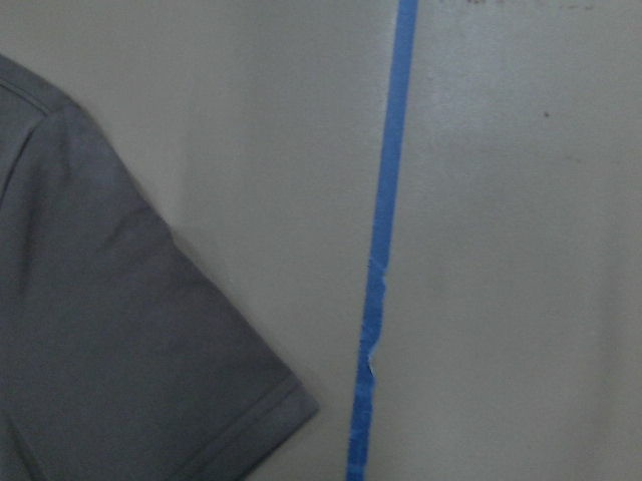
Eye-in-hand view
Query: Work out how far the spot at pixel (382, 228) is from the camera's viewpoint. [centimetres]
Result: 23.4 centimetres
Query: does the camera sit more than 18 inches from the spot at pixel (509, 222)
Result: no
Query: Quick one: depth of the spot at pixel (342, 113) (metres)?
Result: 0.241 metres
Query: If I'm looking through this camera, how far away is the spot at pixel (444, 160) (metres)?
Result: 0.235 metres
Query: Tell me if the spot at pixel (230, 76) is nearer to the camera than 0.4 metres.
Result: yes
